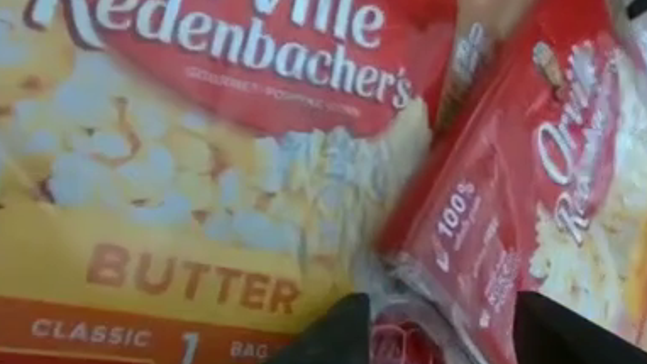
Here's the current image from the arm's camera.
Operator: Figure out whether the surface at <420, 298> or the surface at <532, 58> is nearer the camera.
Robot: surface at <420, 298>
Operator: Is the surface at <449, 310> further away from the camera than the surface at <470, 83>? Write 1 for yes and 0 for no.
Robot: 0
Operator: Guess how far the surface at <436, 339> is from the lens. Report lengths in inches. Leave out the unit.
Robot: 4.6
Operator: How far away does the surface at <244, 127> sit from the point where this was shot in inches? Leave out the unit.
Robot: 4.1
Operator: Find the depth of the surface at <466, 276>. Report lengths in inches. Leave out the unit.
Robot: 4.7
